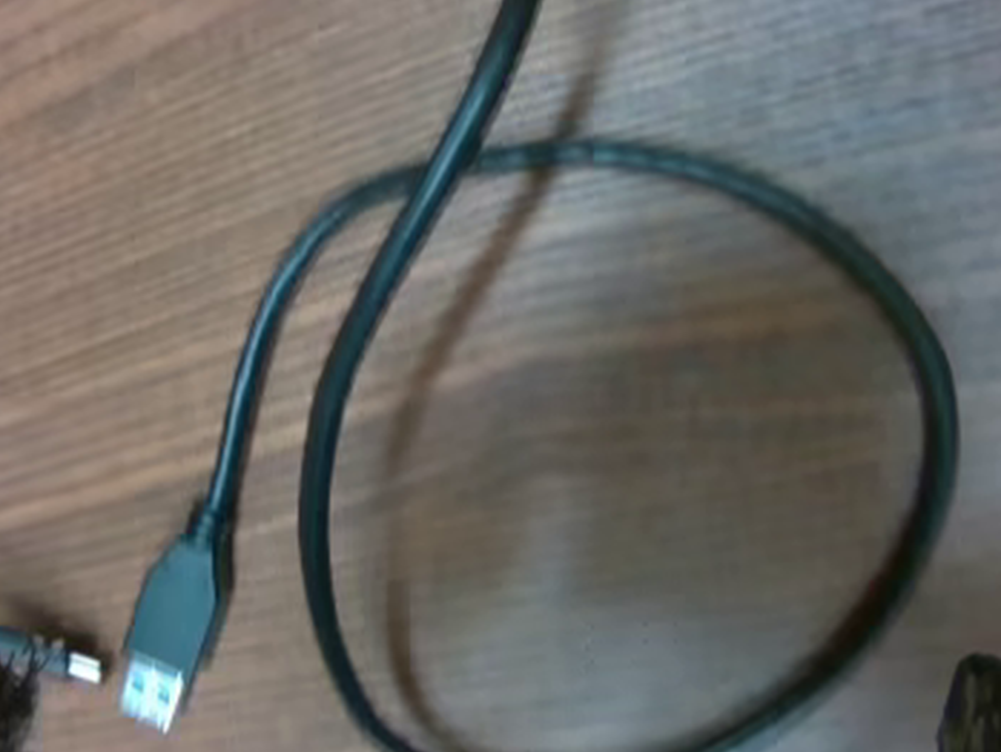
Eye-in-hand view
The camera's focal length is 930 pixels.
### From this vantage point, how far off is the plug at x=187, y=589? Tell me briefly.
Approximately 0.185 metres.

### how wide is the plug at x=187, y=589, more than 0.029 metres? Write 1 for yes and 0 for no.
0

